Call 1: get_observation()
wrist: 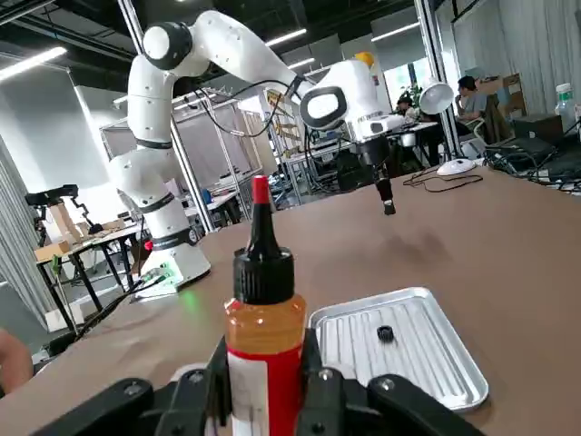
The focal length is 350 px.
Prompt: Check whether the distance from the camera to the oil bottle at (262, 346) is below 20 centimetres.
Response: yes

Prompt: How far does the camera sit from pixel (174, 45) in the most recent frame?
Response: About 77.2 centimetres.

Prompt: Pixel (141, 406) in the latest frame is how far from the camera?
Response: Estimated at 10.2 centimetres.

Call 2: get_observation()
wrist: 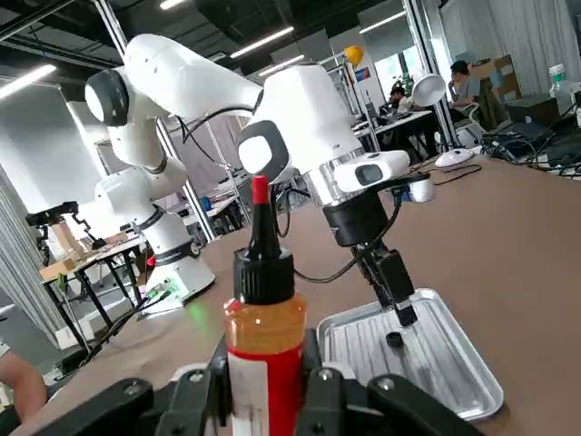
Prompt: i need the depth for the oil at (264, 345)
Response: That's 11.4 centimetres.

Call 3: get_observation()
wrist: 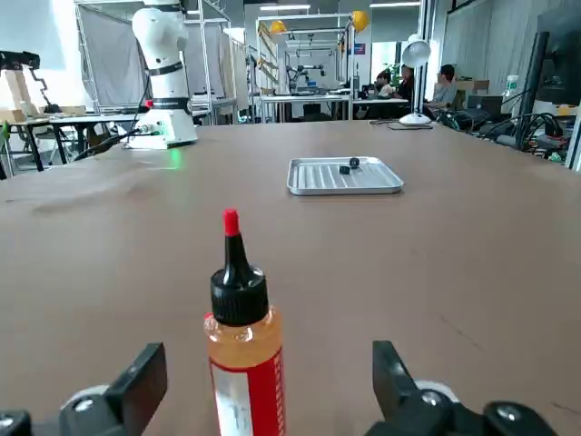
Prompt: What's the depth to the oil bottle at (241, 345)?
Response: Approximately 13.5 centimetres.

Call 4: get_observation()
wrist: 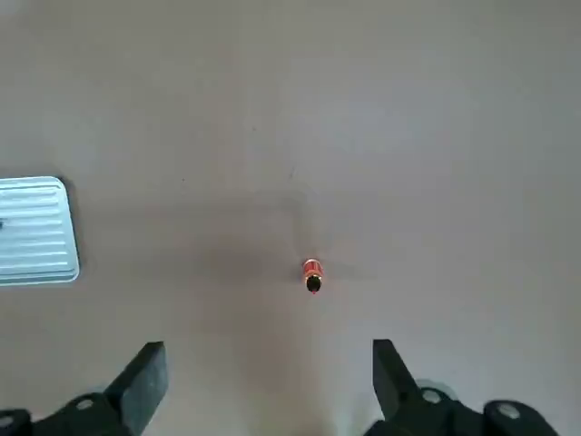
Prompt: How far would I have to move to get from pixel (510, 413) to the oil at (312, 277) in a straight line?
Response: 49.5 centimetres or so.

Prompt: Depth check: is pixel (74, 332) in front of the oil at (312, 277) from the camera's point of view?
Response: no

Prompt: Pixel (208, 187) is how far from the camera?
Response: Roughly 63.3 centimetres.

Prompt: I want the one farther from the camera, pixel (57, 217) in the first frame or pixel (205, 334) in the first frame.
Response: The more distant is pixel (57, 217) in the first frame.

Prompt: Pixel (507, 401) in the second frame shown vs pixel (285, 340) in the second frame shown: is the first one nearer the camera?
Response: no

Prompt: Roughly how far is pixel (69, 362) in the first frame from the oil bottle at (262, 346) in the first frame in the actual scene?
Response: Roughly 82.0 centimetres.

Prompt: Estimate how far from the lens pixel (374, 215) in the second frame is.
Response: Estimated at 40.0 centimetres.

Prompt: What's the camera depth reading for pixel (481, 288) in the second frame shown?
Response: Estimated at 53.1 centimetres.

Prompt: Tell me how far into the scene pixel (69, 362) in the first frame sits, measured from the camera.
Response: 73.9 centimetres.

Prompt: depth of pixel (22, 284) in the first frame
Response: Around 320.3 centimetres.

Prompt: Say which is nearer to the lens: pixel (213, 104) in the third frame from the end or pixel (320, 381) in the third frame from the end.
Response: pixel (320, 381) in the third frame from the end

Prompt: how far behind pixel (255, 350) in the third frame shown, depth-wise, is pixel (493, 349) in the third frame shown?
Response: Around 10.3 centimetres, I think.

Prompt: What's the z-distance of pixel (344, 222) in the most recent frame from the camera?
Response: 63.6 centimetres, roughly.

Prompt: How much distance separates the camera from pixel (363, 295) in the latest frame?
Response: Somewhere near 65.7 centimetres.

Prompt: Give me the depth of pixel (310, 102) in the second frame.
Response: 40.2 centimetres from the camera.

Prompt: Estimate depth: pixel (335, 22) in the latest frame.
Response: I'd say 57.7 centimetres.

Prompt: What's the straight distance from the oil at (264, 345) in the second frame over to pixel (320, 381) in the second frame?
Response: Around 2.1 centimetres, point to point.

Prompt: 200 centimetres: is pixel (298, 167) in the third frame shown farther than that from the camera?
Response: no

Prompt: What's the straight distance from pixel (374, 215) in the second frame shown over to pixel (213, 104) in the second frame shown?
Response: The distance is about 30.8 centimetres.

